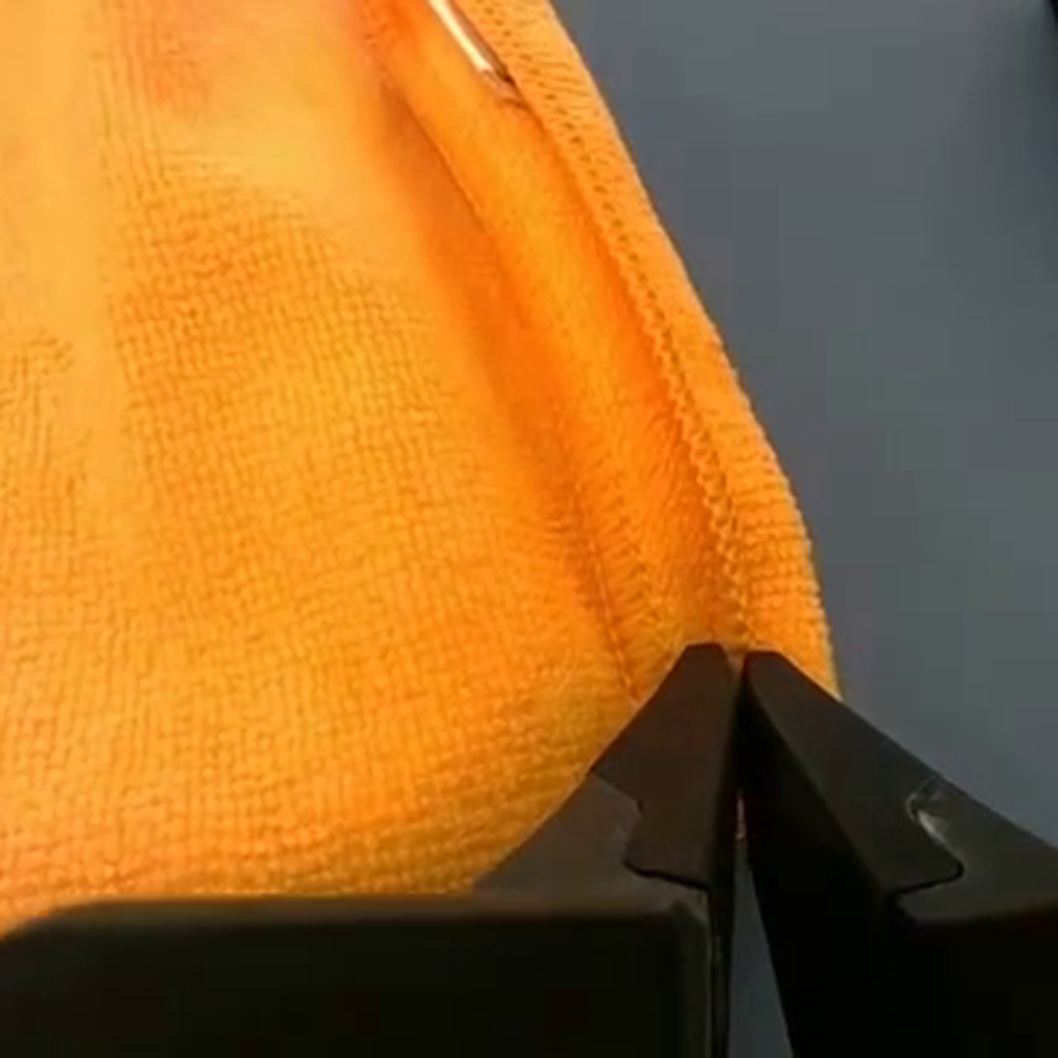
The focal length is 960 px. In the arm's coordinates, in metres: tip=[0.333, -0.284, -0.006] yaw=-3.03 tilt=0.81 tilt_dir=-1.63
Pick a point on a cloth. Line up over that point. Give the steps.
Cloth: pixel (633, 545)
Where the gripper would land: (734, 702)
Offset right in the picture ≈ -0.012 m
Offset up in the picture ≈ 0.017 m
Picture right, in the arm's axes = (cos(yaw), sin(yaw)) = (cos(-3.03), sin(-3.03)) = (-0.994, -0.111)
Picture up, in the arm's axes = (-sin(yaw), cos(yaw)) = (0.111, -0.994)
Move = offset right × picture right + offset up × picture up = -0.012 × (-0.994, -0.111) + 0.017 × (0.111, -0.994) = (0.014, -0.016) m
Target = tip + move = (0.333, -0.284) + (0.014, -0.016) = (0.347, -0.300) m
Length of the move = √(0.014² + (-0.016)²) = 0.021 m
Lined up to begin with (within 0.02 m)? 0.021 ≥ 0.02, so no
